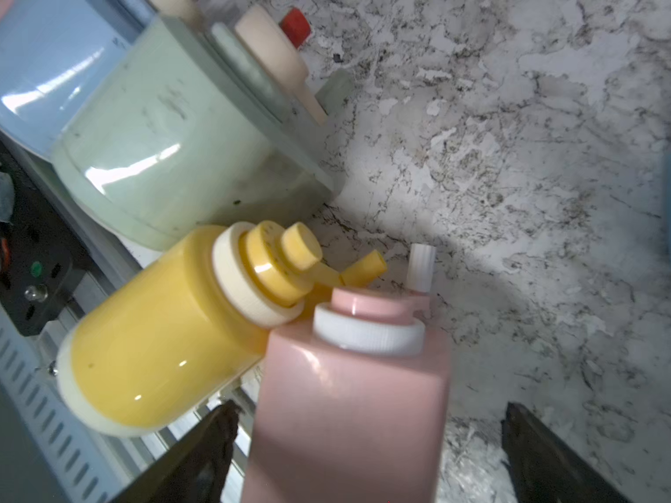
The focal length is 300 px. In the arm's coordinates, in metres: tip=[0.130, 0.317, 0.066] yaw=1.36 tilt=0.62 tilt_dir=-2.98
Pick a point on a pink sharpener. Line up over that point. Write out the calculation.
Pink sharpener: pixel (346, 434)
Going straight down, the gripper lands at: (371, 425)
Gap right in the image: about -0.002 m
Gap up in the image: about 0.006 m, ignoring height (the point only appears below the landing spot because of the viewpoint)
Image right, in the arm's axes = (cos(yaw), sin(yaw)) = (cos(1.36), sin(1.36)) = (0.209, 0.978)
Image up, in the arm's axes = (-sin(yaw), cos(yaw)) = (-0.978, 0.209)
Move = gap right * image right + gap up * image up = -0.002 * (0.209, 0.978) + 0.006 * (-0.978, 0.209) = (-0.006, -0.001) m
Target = tip + move = (0.130, 0.317) + (-0.006, -0.001) = (0.124, 0.316) m
Distance to move = sqrt((-0.006)^2 + (-0.001)^2) = 0.006 m
Lined up before moving (within 0.02 m)? 0.006 < 0.02, so yes
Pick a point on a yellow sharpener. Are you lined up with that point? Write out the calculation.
Yellow sharpener: pixel (154, 328)
Going straight down, the gripper lands at: (371, 425)
Gap right in the image: about -0.056 m
Gap up in the image: about 0.030 m
Image right, in the arm's axes = (cos(yaw), sin(yaw)) = (cos(1.36), sin(1.36)) = (0.209, 0.978)
Image up, in the arm's axes = (-sin(yaw), cos(yaw)) = (-0.978, 0.209)
Move = gap right * image right + gap up * image up = -0.056 * (0.209, 0.978) + 0.030 * (-0.978, 0.209) = (-0.041, -0.048) m
Target = tip + move = (0.130, 0.317) + (-0.041, -0.048) = (0.089, 0.269) m
Distance to move = sqrt((-0.041)^2 + (-0.048)^2) = 0.063 m
Lined up (within 0.02 m)? 0.063 >= 0.02, so no
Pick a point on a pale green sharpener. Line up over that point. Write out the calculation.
Pale green sharpener: pixel (163, 146)
Going straight down, the gripper lands at: (371, 425)
Gap right in the image: about -0.056 m
Gap up in the image: about 0.079 m
Image right, in the arm's axes = (cos(yaw), sin(yaw)) = (cos(1.36), sin(1.36)) = (0.209, 0.978)
Image up, in the arm's axes = (-sin(yaw), cos(yaw)) = (-0.978, 0.209)
Move = gap right * image right + gap up * image up = -0.056 * (0.209, 0.978) + 0.079 * (-0.978, 0.209) = (-0.089, -0.038) m
Target = tip + move = (0.130, 0.317) + (-0.089, -0.038) = (0.041, 0.279) m
Distance to move = sqrt((-0.089)^2 + (-0.038)^2) = 0.097 m
Lined up before moving (within 0.02 m)? 0.097 >= 0.02, so no
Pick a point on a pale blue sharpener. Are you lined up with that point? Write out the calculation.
Pale blue sharpener: pixel (35, 69)
Going straight down, the gripper lands at: (371, 425)
Gap right in the image: about -0.113 m
Gap up in the image: about 0.111 m
Image right, in the arm's axes = (cos(yaw), sin(yaw)) = (cos(1.36), sin(1.36)) = (0.209, 0.978)
Image up, in the arm's axes = (-sin(yaw), cos(yaw)) = (-0.978, 0.209)
Move = gap right * image right + gap up * image up = -0.113 * (0.209, 0.978) + 0.111 * (-0.978, 0.209) = (-0.132, -0.087) m
Target = tip + move = (0.130, 0.317) + (-0.132, -0.087) = (-0.002, 0.230) m
Distance to move = sqrt((-0.132)^2 + (-0.087)^2) = 0.158 m
Lined up (within 0.02 m)? 0.158 >= 0.02, so no
